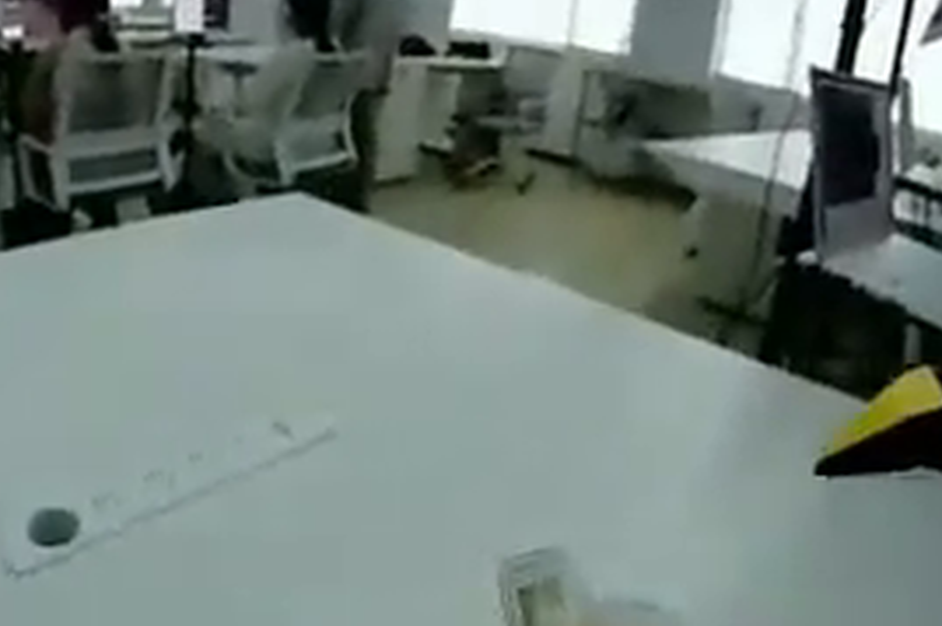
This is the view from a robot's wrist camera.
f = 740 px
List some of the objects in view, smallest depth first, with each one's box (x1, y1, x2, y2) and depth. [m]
white office chair: [18, 52, 179, 213], 2.383 m
white office chair: [221, 56, 368, 196], 3.031 m
white desk: [375, 45, 508, 185], 4.396 m

